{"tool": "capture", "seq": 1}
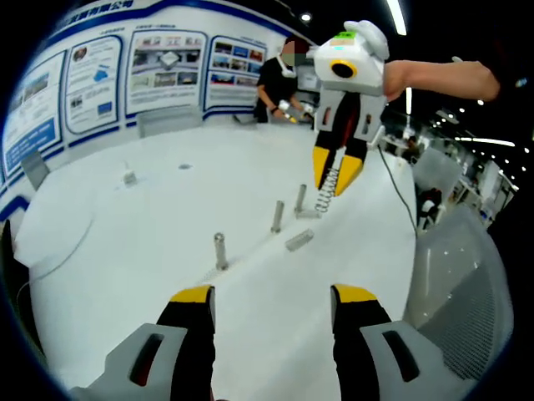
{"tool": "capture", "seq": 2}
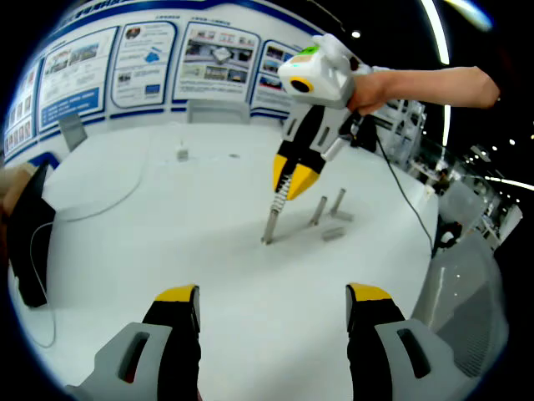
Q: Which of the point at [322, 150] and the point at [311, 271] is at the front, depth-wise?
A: point at [322, 150]
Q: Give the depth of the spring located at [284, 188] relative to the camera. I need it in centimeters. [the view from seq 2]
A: 22.3
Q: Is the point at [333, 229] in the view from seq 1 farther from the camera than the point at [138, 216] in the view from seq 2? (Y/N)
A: Y.
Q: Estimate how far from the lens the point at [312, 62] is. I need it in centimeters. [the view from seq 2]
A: 12.4
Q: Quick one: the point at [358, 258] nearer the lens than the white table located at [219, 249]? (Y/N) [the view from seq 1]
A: N.
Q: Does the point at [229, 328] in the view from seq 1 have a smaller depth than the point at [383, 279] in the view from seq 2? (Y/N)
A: Y.
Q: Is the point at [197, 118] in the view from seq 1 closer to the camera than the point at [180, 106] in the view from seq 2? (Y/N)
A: Y.
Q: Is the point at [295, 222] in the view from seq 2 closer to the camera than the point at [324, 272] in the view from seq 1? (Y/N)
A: N.
